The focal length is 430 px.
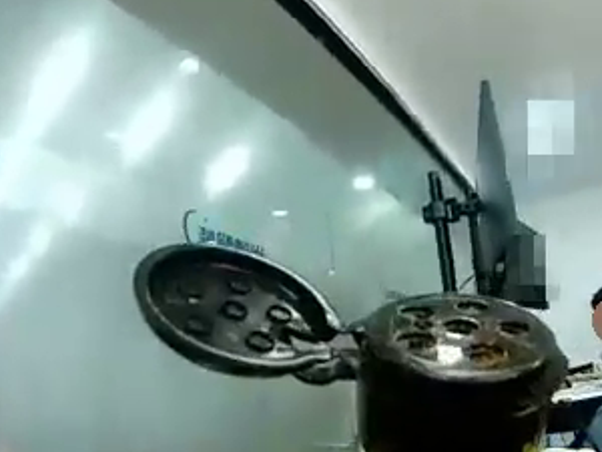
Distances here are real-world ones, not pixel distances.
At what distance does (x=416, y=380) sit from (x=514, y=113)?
8.131 feet

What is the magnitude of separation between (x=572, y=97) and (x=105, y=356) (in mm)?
2419

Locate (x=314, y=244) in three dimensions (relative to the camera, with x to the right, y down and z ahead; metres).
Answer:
(0.038, 0.052, 1.229)

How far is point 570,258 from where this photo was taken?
2885 mm

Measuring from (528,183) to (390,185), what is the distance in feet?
5.49

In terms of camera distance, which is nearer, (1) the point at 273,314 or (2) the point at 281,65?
(1) the point at 273,314

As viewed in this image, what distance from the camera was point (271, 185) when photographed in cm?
114.1

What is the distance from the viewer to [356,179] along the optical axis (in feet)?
5.08

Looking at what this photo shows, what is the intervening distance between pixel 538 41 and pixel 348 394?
1.72m

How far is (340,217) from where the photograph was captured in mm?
1391

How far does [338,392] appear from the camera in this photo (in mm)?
1112

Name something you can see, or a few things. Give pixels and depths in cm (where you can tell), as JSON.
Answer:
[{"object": "flip lid", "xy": [229, 310], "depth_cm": 10.8}, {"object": "frosted glass wall", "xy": [33, 268]}]

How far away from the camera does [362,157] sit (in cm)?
165.4

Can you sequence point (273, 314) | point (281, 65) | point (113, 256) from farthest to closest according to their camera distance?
point (281, 65), point (113, 256), point (273, 314)

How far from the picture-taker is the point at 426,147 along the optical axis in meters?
2.42

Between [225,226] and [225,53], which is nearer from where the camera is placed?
[225,226]

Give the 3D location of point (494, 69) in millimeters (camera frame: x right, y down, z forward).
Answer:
(896, -811, 1850)

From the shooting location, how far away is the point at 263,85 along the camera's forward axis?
4.035 feet
